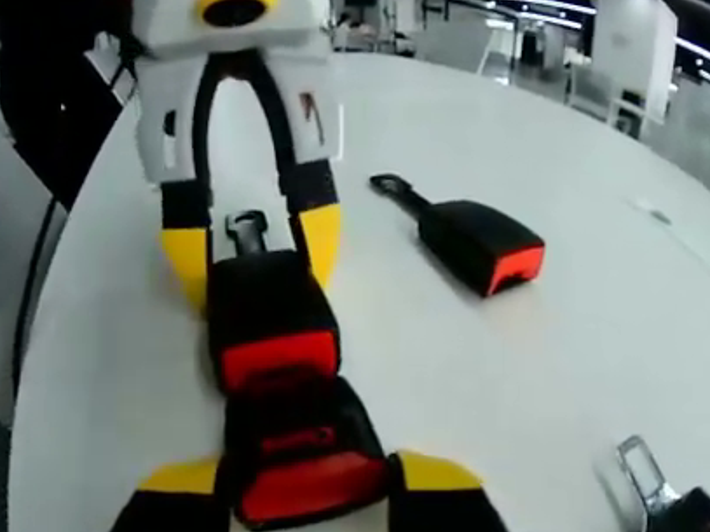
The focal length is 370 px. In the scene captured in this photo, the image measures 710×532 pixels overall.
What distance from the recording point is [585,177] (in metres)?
0.407

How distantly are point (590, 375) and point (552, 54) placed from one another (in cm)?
626.8

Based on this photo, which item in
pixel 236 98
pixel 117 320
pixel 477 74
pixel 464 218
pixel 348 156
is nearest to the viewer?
pixel 117 320

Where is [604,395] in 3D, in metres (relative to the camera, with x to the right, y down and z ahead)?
(0.132, 0.061, 0.149)

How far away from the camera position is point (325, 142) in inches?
6.61

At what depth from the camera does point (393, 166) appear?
1.135 ft

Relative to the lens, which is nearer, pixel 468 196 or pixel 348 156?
pixel 468 196

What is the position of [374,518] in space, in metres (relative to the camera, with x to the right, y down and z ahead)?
(0.010, 0.086, 0.105)

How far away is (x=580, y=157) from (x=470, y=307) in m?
0.448

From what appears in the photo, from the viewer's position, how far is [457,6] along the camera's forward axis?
4854 millimetres

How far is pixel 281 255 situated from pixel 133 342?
0.288 feet

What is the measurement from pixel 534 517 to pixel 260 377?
0.397 feet

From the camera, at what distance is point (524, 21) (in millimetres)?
4539

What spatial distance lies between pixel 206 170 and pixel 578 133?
761mm

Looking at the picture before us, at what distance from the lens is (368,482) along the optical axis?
9.9 cm

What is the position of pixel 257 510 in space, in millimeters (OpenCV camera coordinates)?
(-27, 73, 89)

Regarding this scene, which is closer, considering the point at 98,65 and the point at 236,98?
the point at 236,98

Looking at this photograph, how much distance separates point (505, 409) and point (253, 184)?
0.255 metres

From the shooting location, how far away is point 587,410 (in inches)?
5.61

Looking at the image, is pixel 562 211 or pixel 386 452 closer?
pixel 386 452

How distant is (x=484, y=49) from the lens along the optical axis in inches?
48.25

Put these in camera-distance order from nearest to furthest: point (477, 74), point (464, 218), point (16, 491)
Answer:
point (16, 491)
point (464, 218)
point (477, 74)

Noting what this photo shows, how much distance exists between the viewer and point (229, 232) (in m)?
0.232
